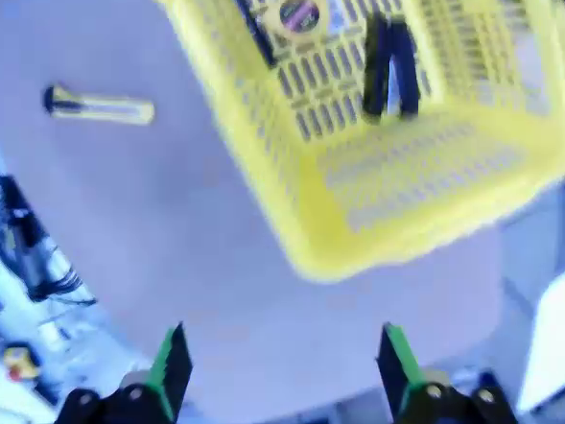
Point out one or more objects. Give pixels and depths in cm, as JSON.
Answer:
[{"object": "basket", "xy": [405, 171], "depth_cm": 28.6}, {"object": "black stapler", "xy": [407, 68], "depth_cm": 32.6}, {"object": "yellow-and-black tape measure", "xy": [300, 14], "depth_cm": 32.0}, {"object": "slim black pen", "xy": [253, 27], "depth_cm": 31.9}]

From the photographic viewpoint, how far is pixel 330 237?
0.814 feet

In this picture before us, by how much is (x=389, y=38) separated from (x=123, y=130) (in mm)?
304

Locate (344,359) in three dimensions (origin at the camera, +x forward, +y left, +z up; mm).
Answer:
(539, -104, -244)

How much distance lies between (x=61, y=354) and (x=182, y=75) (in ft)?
2.118

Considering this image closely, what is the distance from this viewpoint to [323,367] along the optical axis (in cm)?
54.4

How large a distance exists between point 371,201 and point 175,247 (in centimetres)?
26.7

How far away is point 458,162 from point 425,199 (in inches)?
2.19

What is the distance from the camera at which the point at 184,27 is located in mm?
166

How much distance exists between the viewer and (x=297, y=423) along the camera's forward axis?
1.828m

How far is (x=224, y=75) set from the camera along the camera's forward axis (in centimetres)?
18.4

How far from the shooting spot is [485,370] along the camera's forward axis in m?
2.020

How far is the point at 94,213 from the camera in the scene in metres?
0.401

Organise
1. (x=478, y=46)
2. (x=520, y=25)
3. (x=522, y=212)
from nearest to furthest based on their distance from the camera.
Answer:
(x=520, y=25) → (x=478, y=46) → (x=522, y=212)

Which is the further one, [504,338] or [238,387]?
[504,338]

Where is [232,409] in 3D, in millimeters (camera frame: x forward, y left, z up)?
(582, 94, -371)

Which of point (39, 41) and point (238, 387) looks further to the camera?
point (238, 387)

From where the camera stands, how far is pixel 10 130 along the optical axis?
0.342 meters
